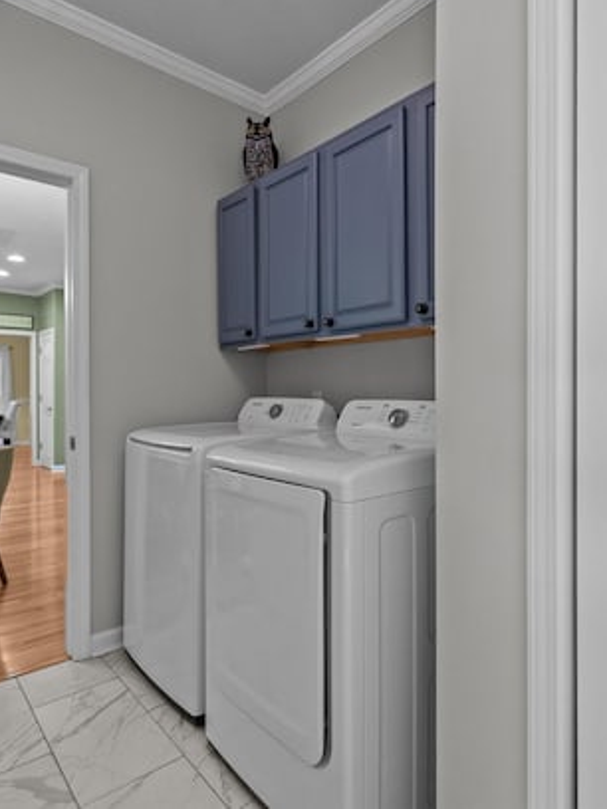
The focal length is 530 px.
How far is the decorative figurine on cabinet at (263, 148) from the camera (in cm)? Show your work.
Endpoints: (251, 117), (254, 180)
True span ≈ 31.7 cm
Span in the image = √((254 − 251)² + (180 − 117)²) = 63 px
Distance = focal length × true span ÷ span in the image = 530 × 31.7 ÷ 63 = 266.7 cm
